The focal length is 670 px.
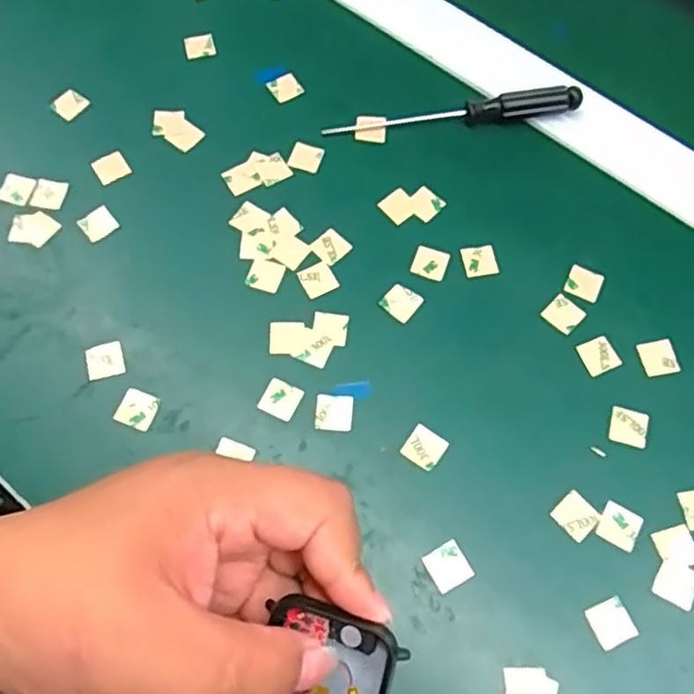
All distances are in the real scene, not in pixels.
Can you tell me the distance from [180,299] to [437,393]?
0.410 ft

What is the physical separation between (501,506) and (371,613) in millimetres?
86

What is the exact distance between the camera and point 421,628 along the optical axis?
0.255m

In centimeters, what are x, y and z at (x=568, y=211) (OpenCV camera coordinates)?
(10.9, -6.7, 32.8)

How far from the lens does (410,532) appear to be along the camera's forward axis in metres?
0.268

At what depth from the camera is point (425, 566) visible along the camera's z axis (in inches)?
10.36

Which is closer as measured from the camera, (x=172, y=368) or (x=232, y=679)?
(x=232, y=679)

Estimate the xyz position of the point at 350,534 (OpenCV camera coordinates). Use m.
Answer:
(0.001, 0.058, 0.208)

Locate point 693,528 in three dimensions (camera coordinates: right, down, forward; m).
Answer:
(0.141, 0.074, 0.271)

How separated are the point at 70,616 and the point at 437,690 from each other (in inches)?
5.48

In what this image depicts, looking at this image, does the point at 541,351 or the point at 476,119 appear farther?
the point at 476,119

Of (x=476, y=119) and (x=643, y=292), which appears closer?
(x=643, y=292)

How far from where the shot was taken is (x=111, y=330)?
299 mm

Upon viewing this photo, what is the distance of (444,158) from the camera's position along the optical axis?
1.112ft

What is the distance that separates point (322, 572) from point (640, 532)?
0.142 m

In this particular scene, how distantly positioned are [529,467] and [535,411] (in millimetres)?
25

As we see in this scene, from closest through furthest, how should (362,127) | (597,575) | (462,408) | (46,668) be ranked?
(46,668), (597,575), (462,408), (362,127)

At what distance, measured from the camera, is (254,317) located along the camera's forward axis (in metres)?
0.303

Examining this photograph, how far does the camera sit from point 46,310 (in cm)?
30.3

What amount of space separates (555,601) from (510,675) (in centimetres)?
3.3

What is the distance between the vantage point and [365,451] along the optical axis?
281mm

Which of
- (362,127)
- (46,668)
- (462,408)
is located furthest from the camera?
(362,127)

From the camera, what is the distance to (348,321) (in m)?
0.303
